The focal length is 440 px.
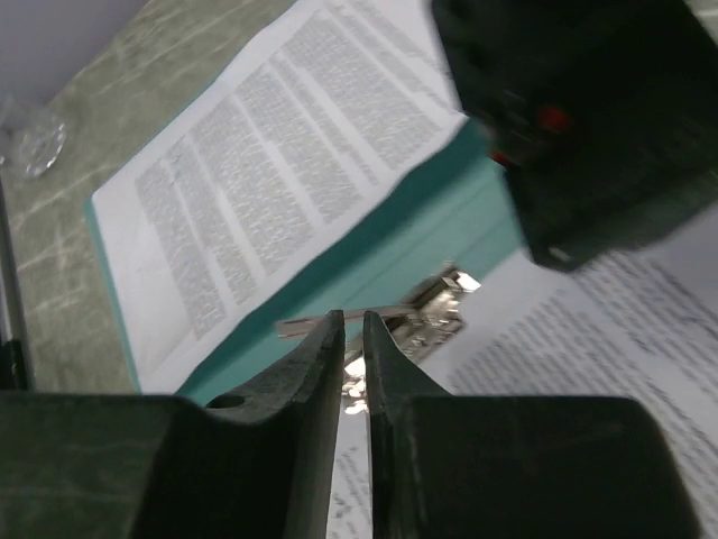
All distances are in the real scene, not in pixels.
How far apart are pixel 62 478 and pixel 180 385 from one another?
0.839 ft

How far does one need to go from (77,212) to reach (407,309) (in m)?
0.310

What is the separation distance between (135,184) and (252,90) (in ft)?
0.396

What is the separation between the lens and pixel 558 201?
0.340 ft

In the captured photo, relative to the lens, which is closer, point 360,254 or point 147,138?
point 360,254

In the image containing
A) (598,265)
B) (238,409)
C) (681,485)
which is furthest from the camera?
(598,265)

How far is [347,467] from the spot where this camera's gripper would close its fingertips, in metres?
0.094

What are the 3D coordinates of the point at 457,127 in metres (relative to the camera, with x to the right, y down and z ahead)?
(0.049, -0.077, 0.242)

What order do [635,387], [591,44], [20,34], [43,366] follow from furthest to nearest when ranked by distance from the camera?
[20,34] > [43,366] > [635,387] > [591,44]

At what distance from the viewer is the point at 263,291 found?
25.9 centimetres

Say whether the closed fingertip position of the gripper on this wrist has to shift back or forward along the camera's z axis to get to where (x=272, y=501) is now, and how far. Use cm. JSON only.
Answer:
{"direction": "back", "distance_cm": 8.1}

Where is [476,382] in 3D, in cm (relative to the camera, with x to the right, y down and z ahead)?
(4.8, 5.1, 19.4)

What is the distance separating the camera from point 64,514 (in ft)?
0.095

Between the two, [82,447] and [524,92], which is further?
[524,92]

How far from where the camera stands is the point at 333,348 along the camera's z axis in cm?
11.8

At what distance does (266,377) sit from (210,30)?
0.382 meters

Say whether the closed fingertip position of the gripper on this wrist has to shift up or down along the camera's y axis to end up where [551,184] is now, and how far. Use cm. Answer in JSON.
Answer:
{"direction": "up", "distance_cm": 3.8}

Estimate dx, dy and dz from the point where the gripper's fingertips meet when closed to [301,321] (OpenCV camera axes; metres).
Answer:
(-0.031, 0.011, 0.092)

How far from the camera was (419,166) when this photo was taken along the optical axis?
0.800ft

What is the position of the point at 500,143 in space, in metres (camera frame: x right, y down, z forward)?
(0.032, -0.030, 0.107)

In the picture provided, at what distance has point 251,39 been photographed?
13.64 inches

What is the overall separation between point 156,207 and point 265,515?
1.003ft

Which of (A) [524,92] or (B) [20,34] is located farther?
(B) [20,34]

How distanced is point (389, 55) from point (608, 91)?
20.9 cm

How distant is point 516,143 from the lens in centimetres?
10.6

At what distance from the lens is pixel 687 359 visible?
166 mm

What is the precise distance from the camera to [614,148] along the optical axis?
9.6 centimetres
